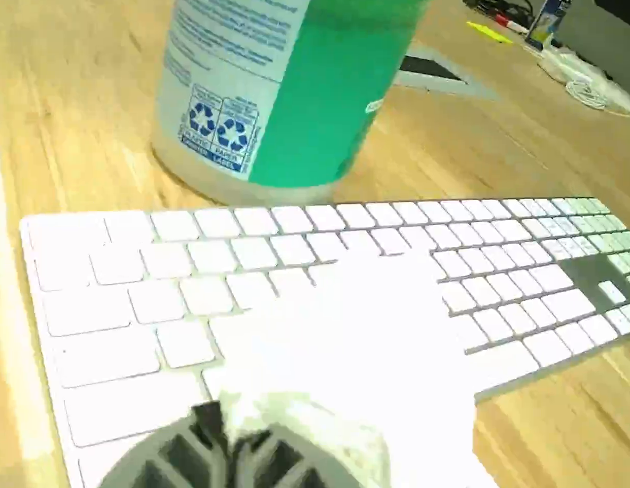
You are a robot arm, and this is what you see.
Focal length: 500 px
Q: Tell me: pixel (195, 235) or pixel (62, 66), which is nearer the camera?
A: Pixel (195, 235), I think.
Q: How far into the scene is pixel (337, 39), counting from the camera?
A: Somewhere near 0.194 m.
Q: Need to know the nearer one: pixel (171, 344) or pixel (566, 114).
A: Pixel (171, 344) is in front.
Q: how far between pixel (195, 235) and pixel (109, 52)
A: About 0.203 m apart.
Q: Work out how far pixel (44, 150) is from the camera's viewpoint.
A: Roughly 0.219 m.
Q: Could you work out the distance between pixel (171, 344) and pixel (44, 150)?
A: About 0.128 m apart.
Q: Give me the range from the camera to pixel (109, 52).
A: Maybe 0.325 m.
